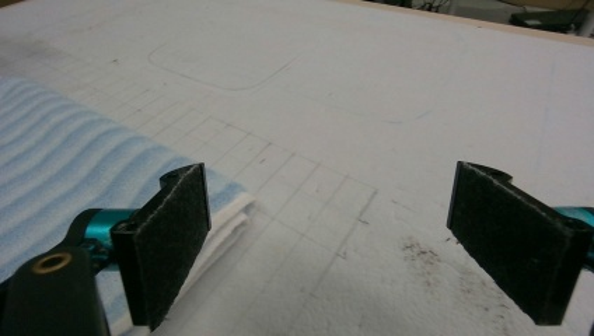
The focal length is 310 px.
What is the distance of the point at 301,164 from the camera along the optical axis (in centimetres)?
19.4

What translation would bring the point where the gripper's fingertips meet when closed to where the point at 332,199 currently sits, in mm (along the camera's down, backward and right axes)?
(9, -62, 12)

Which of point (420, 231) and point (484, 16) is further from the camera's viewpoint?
point (484, 16)

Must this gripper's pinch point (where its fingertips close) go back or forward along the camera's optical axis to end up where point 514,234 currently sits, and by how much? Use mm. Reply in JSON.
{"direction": "back", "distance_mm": 42}

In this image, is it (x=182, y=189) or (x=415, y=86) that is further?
(x=415, y=86)

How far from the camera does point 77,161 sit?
7.77 inches

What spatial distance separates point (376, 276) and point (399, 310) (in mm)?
17

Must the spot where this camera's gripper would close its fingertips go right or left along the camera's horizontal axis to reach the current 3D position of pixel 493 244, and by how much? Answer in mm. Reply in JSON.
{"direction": "right", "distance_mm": 41}

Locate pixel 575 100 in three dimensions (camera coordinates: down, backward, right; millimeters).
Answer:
(-51, -225, 208)

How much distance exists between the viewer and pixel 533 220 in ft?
0.218

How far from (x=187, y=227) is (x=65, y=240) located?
28 mm

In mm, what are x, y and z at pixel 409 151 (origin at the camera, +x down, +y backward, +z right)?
(-11, -197, 74)

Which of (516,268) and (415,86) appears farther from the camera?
(415,86)

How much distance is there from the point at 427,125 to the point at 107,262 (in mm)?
206

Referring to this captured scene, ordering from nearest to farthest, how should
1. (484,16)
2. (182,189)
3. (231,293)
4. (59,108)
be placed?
(182,189) → (231,293) → (59,108) → (484,16)

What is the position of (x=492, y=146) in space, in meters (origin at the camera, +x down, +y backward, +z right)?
(-0.015, -0.197, 0.128)

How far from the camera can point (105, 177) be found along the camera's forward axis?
0.185 metres

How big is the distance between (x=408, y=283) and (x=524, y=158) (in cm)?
11.9

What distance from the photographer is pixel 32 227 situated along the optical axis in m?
0.166

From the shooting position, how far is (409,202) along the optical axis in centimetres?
17.0

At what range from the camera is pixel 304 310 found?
133mm

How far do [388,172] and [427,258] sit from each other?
0.057 meters

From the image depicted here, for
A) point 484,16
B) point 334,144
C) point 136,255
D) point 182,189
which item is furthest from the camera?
point 484,16

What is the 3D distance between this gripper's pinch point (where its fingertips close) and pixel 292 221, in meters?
0.058

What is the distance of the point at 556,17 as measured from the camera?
1.495m

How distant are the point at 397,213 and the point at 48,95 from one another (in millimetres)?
291

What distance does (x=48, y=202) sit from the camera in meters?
0.178
